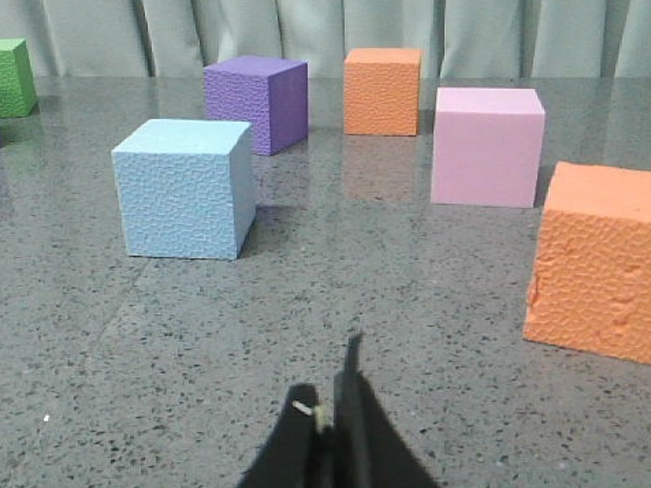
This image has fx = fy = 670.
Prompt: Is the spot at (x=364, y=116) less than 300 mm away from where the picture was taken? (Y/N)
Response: N

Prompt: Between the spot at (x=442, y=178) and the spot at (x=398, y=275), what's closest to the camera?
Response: It looks like the spot at (x=398, y=275) is nearer.

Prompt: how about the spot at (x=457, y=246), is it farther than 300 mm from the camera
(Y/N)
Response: Y

